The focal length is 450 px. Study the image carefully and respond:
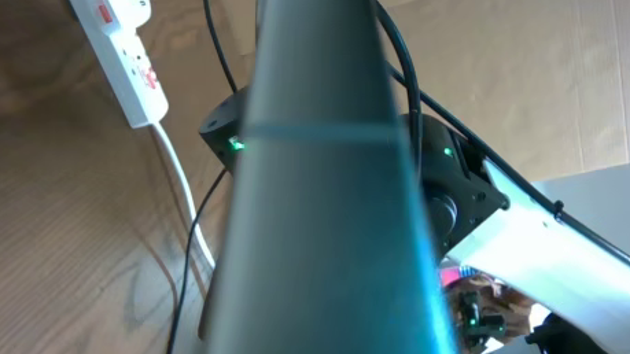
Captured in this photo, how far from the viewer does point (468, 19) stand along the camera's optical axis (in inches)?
30.88

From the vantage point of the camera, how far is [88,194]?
0.403 metres

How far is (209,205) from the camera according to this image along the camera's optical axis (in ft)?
2.020

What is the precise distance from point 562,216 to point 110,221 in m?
0.378

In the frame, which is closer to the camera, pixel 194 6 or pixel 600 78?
pixel 194 6

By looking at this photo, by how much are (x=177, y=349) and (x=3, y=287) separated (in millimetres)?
216

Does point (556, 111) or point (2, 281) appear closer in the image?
point (2, 281)

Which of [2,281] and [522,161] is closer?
[2,281]

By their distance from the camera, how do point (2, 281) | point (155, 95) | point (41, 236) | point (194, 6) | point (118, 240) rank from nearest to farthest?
point (2, 281) < point (41, 236) < point (118, 240) < point (155, 95) < point (194, 6)

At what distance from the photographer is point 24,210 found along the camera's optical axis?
33.4cm

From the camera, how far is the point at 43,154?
36.2 centimetres

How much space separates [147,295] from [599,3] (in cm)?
81.7

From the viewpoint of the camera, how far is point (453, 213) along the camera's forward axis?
0.819 ft

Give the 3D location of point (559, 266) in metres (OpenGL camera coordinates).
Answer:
(0.153, -0.056, -0.286)

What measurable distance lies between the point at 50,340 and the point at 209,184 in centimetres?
32.4

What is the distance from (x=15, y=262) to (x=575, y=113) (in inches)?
34.14

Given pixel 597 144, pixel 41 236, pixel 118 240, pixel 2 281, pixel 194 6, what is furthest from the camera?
pixel 597 144

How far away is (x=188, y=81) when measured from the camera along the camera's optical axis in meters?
0.642

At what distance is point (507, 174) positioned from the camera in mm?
289

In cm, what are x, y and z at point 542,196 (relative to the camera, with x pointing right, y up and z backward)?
(14.5, -1.2, -28.7)

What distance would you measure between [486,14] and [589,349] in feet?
1.957

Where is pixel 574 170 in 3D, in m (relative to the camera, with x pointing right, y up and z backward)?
(0.489, 0.012, -0.851)

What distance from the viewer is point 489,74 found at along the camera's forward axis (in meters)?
0.813
